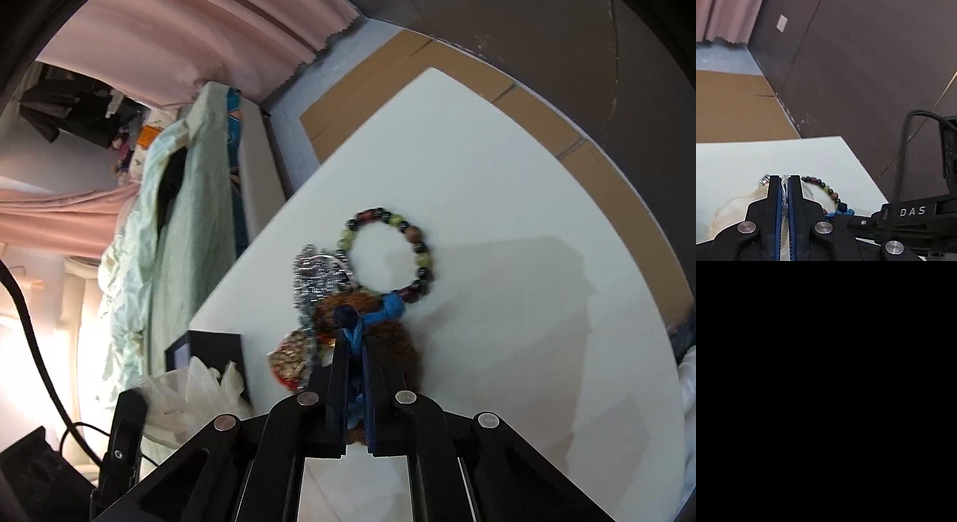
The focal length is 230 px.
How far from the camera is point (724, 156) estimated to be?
25.7 cm

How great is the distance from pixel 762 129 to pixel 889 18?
692 millimetres

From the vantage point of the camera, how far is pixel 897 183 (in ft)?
2.266

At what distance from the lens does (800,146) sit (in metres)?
0.338

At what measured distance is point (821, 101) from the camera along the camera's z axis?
0.971m

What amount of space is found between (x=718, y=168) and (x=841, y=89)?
0.692m

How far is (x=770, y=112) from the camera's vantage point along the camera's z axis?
1114mm

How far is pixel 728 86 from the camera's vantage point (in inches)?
43.72

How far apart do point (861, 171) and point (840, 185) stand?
56 mm

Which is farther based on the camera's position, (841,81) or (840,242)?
(841,81)

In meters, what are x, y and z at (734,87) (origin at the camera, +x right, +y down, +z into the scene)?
(-0.483, -0.230, 1.128)

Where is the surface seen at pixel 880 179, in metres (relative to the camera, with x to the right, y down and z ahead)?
(0.183, 0.164, 0.744)

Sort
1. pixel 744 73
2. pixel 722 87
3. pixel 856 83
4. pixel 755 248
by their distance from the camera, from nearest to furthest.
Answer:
pixel 755 248 → pixel 856 83 → pixel 722 87 → pixel 744 73

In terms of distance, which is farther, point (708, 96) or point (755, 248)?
point (708, 96)

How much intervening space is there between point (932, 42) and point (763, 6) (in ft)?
4.057

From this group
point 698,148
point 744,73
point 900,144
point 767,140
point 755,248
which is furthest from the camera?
point 744,73

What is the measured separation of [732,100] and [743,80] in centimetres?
23.0

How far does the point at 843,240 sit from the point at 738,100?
1.103m

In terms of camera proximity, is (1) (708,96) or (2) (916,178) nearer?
(2) (916,178)

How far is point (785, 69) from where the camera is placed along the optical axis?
1182 mm

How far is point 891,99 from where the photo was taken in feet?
2.347

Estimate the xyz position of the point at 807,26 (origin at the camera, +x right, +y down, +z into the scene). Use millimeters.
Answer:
(-75, -502, 1028)

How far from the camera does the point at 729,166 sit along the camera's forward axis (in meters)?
0.251
